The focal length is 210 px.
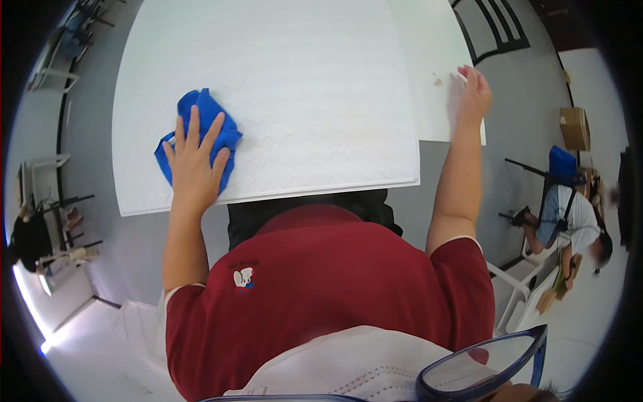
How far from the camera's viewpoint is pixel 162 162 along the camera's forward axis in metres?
0.26

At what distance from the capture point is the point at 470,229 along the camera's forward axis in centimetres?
28.1

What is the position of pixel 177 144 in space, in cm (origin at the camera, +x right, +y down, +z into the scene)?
(-20.9, -8.2, 24.4)

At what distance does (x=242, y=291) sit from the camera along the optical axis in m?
0.19

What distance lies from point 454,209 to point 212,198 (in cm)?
37.9

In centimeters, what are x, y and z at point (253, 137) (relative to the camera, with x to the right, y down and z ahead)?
(-9.6, -8.9, 27.8)

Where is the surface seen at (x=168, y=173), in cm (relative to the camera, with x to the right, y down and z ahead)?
(-24.4, -4.2, 26.6)

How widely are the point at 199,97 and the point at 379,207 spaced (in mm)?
469

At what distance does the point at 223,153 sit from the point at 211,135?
0.104ft

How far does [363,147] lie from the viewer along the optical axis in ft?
0.97

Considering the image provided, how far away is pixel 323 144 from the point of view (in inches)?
11.44

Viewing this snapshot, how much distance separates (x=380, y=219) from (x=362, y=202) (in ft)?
0.22

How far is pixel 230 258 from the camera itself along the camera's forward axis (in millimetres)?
230

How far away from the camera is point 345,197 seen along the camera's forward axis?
483 millimetres

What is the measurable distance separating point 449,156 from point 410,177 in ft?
0.33

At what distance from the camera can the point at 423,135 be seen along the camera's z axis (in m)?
0.30

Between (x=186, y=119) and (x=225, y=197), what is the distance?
0.14 m

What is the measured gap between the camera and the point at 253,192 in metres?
0.29
